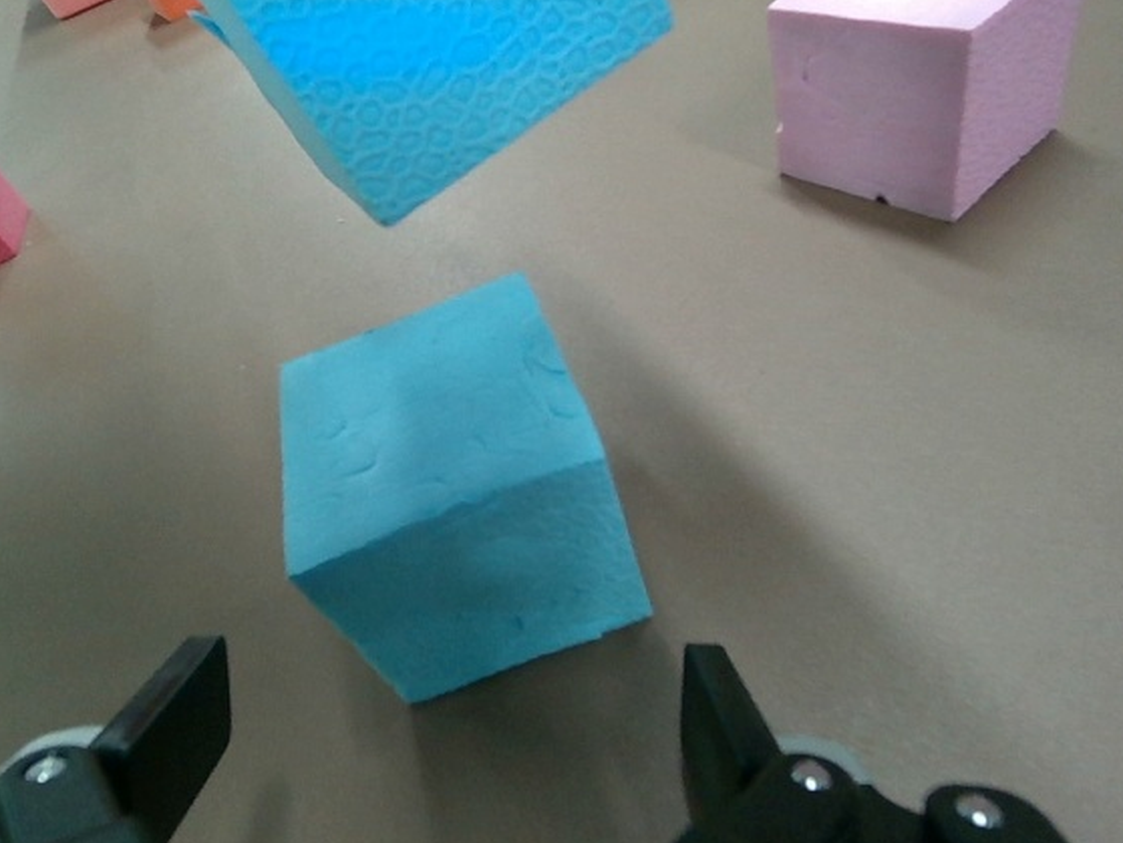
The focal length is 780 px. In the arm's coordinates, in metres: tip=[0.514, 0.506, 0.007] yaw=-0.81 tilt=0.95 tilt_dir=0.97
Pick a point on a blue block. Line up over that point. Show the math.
Blue block: pixel (457, 534)
Going straight down, the gripper lands at: (462, 658)
Error right in the image ≈ 0.010 m
Error up in the image ≈ 0.007 m
Image right, in the arm's axes = (cos(yaw), sin(yaw)) = (cos(-0.81), sin(-0.81)) = (0.689, -0.724)
Image up, in the arm's axes = (-sin(yaw), cos(yaw)) = (0.724, 0.689)
Move = error right * image right + error up * image up = 0.010 * (0.689, -0.724) + 0.007 * (0.724, 0.689) = (0.012, -0.002) m
Target = tip + move = (0.514, 0.506) + (0.012, -0.002) = (0.526, 0.504) m
Distance to move = sqrt(0.012^2 + (-0.002)^2) = 0.012 m
Lined up before moving (within 0.02 m)? 0.012 < 0.02, so yes
